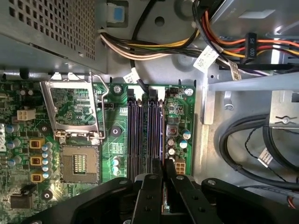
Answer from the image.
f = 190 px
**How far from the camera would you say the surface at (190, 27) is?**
18.8 centimetres

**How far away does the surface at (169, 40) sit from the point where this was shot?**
18.8 centimetres

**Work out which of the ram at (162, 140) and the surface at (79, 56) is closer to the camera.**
the surface at (79, 56)

